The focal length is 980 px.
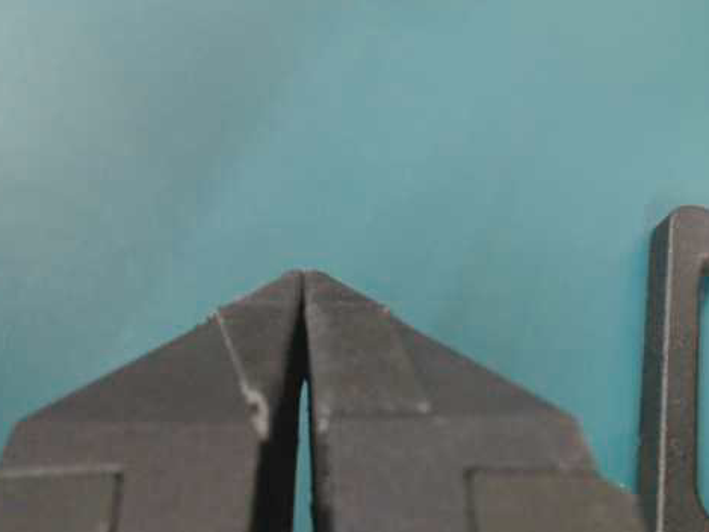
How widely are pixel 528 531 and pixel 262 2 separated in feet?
0.69

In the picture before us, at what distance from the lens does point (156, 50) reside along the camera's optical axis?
23.9 centimetres

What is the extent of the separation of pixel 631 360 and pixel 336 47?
0.354 ft

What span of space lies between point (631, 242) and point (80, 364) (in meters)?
0.14

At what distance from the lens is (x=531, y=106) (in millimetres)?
264

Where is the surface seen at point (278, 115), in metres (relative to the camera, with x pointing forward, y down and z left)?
(0.239, -0.037, 0.018)

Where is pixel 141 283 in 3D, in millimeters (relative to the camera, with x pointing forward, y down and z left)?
(204, 4, 45)

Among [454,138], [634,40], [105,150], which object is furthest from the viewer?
[634,40]

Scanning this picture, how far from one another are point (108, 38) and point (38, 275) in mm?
69

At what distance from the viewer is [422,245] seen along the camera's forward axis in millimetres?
230

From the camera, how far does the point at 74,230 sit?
8.13 inches

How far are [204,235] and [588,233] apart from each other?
9.6 cm

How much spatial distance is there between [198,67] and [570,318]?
0.11 metres

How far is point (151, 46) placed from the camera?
0.24 meters

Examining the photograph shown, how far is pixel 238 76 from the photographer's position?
24.2cm

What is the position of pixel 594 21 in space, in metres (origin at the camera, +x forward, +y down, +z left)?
(0.289, -0.071, -0.070)

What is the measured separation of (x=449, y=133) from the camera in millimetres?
251

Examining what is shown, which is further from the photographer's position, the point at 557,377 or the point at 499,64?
the point at 499,64

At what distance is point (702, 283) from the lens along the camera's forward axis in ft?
0.82

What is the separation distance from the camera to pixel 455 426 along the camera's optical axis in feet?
0.28

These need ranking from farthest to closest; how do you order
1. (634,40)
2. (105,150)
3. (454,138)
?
(634,40)
(454,138)
(105,150)

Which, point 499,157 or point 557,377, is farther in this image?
point 499,157

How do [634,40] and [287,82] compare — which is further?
[634,40]
